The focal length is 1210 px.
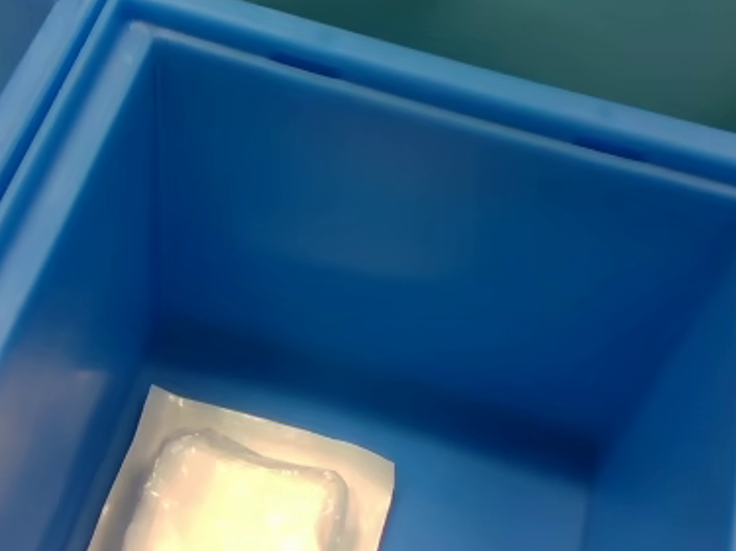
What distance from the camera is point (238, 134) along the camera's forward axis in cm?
26.8

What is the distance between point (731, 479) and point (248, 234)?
12.9 centimetres

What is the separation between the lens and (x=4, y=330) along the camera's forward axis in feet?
0.697

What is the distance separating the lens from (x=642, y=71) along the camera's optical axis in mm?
436

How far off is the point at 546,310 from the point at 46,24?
0.133m

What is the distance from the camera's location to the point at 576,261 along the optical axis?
27.6 cm

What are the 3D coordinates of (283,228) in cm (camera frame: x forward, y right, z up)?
(29.2, -2.0, 1.1)

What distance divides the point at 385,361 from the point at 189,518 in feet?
0.230

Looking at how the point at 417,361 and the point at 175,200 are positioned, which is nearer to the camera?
the point at 175,200

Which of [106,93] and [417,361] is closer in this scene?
[106,93]

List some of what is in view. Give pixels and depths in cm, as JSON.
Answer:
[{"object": "puffy plain white packet", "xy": [232, 544], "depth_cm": 28.9}]

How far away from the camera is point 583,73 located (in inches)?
17.41

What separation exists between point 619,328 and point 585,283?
1.8 cm

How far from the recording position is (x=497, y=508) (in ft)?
1.092

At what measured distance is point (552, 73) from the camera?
1.464 ft

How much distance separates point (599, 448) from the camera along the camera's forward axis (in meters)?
0.334

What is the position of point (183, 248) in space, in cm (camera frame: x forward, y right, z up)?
(30.6, -4.7, 0.7)

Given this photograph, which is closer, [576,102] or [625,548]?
[576,102]
